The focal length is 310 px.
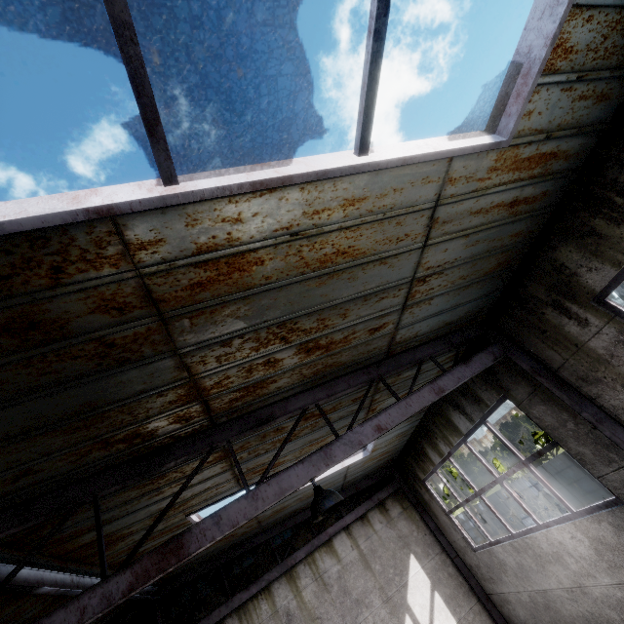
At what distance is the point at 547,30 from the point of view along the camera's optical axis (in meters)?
2.34

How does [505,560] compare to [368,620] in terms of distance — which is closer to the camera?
[505,560]

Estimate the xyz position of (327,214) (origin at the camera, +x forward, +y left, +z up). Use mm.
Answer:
(2605, -126, 810)

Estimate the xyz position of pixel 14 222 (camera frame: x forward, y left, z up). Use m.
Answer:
(1.71, 1.63, 0.49)

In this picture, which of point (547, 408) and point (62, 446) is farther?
point (547, 408)

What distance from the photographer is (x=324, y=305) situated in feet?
11.2

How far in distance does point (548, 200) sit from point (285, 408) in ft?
14.2

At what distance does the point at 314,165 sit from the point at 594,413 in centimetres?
516

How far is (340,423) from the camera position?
6137 millimetres

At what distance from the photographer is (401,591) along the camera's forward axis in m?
9.00

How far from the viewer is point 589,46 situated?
2.58m

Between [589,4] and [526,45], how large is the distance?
428mm

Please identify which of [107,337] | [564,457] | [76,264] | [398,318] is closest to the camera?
[76,264]

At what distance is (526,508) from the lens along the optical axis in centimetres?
649

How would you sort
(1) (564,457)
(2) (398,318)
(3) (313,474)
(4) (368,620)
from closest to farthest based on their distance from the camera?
(3) (313,474), (2) (398,318), (4) (368,620), (1) (564,457)

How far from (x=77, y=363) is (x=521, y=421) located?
138 ft

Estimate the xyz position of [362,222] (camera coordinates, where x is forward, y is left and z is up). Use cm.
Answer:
(283, -46, 81)

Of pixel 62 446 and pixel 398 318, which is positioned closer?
pixel 62 446

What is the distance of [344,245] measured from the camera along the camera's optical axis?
2924 mm

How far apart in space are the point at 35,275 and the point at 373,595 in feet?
37.4

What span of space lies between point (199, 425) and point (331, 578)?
27.7 ft

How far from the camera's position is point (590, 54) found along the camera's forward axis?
2637 millimetres

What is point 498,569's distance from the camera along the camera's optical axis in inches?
314
